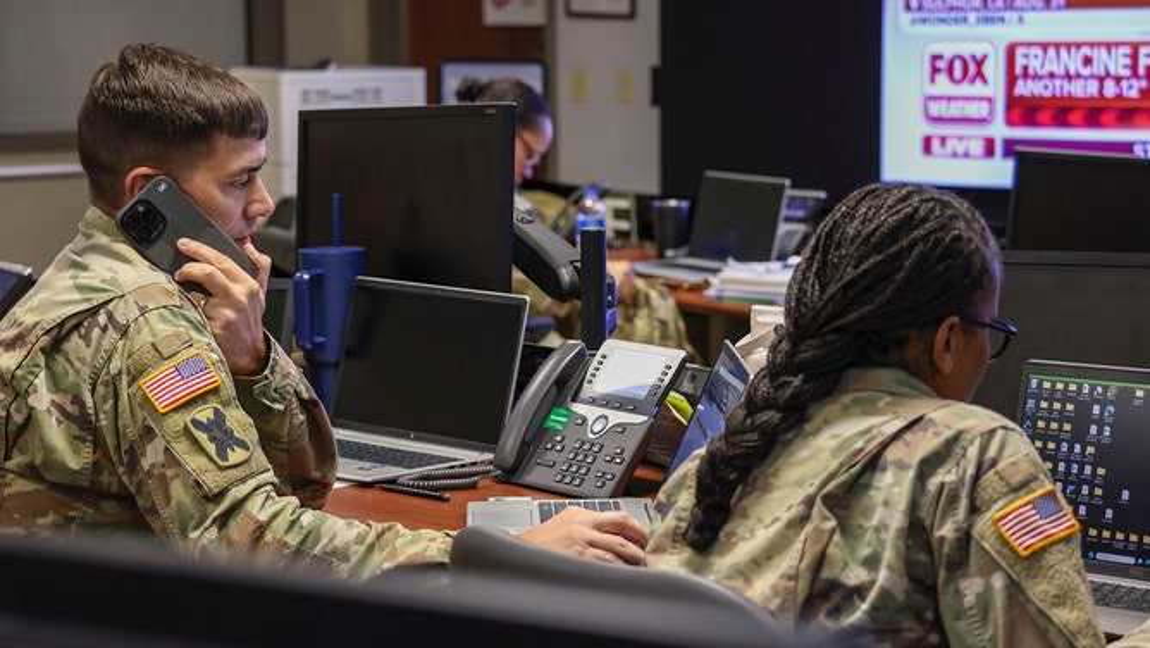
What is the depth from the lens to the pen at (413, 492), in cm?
226.4
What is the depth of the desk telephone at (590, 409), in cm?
228.5
